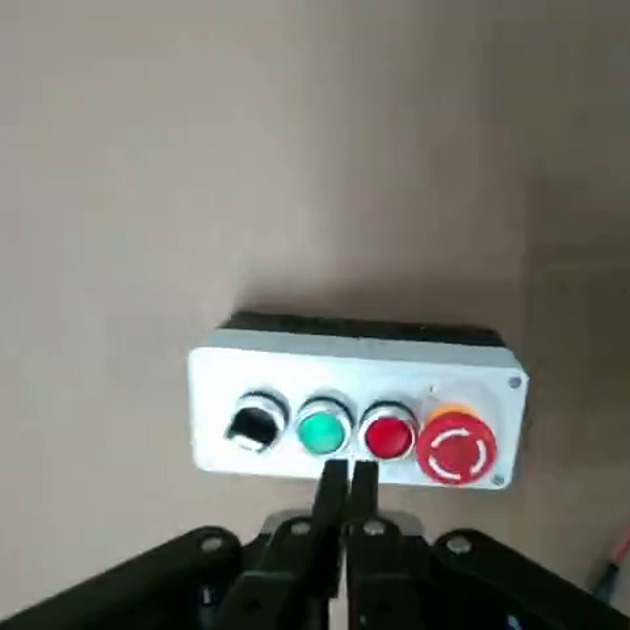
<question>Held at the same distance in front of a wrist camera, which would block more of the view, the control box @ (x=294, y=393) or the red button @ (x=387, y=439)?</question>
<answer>The control box.</answer>
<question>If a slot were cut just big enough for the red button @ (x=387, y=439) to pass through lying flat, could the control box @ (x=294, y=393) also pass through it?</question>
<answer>No.</answer>
